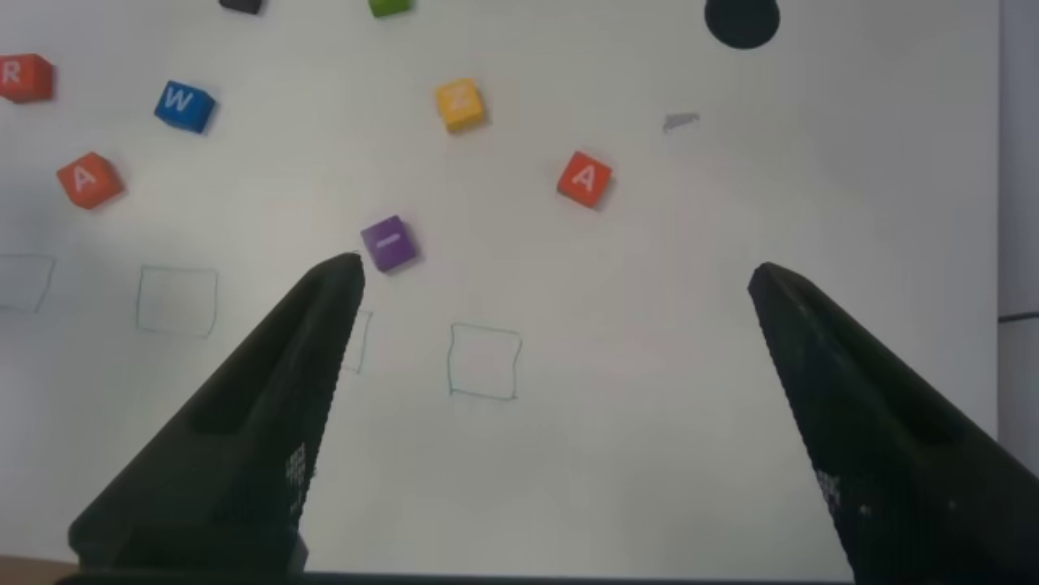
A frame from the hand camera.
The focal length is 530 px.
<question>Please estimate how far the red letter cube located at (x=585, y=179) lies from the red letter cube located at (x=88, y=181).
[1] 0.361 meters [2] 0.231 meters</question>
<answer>[1] 0.361 meters</answer>
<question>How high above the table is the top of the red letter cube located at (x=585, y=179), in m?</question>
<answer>0.017 meters.</answer>
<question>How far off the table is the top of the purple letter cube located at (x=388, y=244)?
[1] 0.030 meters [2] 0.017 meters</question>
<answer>[2] 0.017 meters</answer>
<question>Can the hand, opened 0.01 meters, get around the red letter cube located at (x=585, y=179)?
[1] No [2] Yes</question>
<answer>[1] No</answer>
